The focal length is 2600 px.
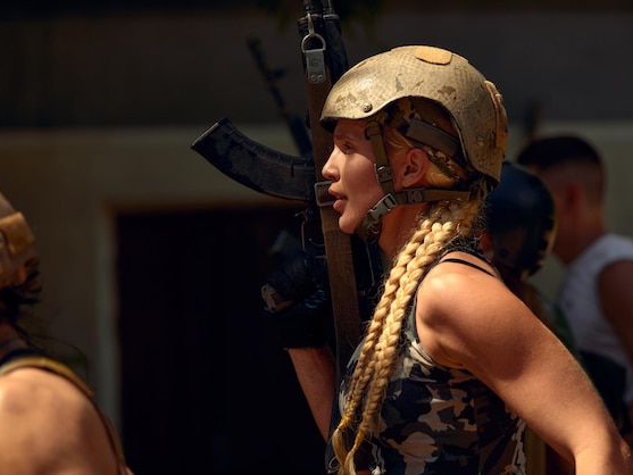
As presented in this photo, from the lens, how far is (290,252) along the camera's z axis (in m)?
6.76

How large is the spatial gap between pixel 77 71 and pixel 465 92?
22.6ft

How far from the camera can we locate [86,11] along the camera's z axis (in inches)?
460

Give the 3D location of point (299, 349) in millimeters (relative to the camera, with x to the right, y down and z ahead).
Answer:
(-38, 253, 5863)

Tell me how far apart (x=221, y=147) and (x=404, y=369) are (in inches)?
64.7

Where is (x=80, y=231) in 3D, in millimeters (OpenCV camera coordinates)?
(-1056, -28, 11609)

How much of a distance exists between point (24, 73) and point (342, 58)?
5.98 metres

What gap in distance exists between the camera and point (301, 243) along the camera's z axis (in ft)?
21.2

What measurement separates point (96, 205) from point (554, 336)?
7.30 m

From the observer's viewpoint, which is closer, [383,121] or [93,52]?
[383,121]

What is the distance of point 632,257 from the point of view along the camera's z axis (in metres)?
8.52

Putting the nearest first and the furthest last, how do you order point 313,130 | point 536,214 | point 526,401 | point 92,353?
point 526,401
point 313,130
point 536,214
point 92,353

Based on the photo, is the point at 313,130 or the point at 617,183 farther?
the point at 617,183

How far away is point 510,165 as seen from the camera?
7.31 metres

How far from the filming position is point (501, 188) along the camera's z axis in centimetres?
708

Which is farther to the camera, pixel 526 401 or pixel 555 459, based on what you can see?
pixel 555 459

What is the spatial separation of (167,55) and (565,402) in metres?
7.54

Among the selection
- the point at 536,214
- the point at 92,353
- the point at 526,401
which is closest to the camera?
the point at 526,401

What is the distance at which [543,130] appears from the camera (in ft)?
40.3

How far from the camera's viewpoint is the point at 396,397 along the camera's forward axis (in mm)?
4703

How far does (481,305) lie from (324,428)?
4.16ft

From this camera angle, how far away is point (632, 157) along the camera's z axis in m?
12.6

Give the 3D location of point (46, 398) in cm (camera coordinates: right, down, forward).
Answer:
(-52, 31, 498)
